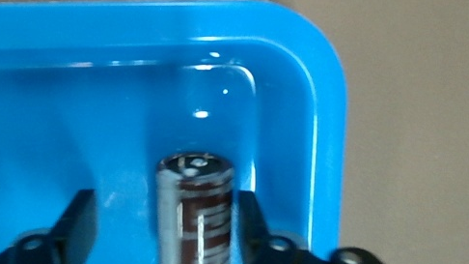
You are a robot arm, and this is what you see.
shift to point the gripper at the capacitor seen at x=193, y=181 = right 0.012m, up 0.029m
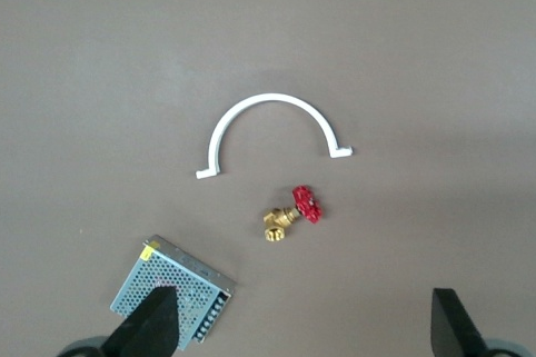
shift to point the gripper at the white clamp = right 0.016m, up 0.027m
